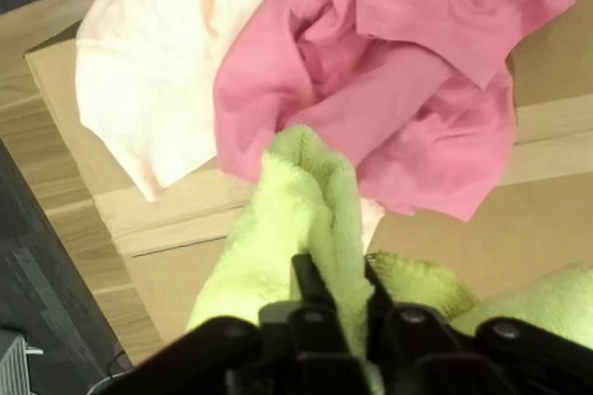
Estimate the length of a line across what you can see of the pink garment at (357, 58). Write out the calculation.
Real span ≈ 20.2 cm
Edge pixels: (240, 33), (511, 91)
Span in the image = sqrt((511 - 240)^2 + (91 - 33)^2) = 277 px
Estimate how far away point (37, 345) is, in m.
2.17
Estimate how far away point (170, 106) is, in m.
0.44
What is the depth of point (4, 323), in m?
2.12
